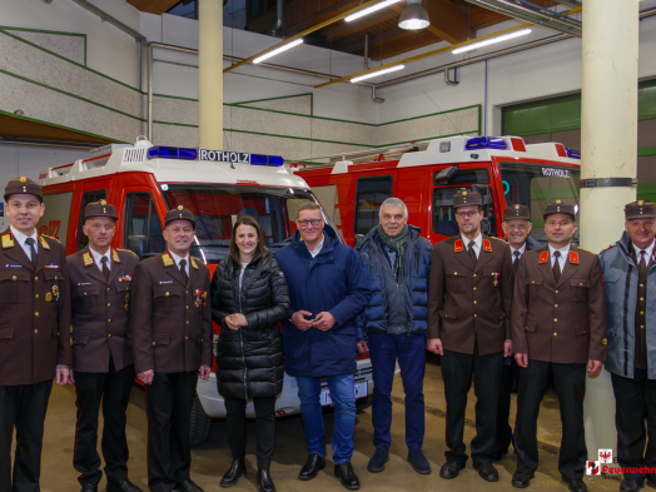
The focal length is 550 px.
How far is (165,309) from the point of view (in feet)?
11.0

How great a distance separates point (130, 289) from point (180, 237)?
440 millimetres

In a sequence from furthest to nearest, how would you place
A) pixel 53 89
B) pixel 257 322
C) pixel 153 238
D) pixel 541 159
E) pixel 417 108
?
pixel 417 108, pixel 53 89, pixel 541 159, pixel 153 238, pixel 257 322

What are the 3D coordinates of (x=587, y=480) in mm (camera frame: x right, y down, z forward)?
(1788, 1611, 3741)

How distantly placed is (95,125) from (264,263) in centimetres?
861

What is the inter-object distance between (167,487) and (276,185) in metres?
2.77

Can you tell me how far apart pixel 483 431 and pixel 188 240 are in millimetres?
2374

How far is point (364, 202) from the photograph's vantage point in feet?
26.2

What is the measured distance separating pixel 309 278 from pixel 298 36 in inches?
344

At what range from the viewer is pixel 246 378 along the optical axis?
3.48m

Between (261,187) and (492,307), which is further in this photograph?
(261,187)

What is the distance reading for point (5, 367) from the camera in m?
2.97

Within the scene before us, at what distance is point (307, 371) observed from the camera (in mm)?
3662

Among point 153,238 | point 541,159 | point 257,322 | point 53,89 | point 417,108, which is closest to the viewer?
point 257,322

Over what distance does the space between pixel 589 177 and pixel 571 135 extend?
8.74 metres

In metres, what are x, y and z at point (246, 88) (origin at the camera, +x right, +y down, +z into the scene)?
(-2.16, -4.16, 14.52)

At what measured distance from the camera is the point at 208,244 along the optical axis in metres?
4.51

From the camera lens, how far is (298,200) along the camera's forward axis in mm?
5312

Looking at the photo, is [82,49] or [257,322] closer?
[257,322]

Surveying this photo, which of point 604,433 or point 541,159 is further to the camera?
point 541,159

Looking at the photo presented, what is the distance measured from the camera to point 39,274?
3.11 metres

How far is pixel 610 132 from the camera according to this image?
12.7ft

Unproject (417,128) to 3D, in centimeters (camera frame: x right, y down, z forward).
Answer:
(252, -331, 1537)
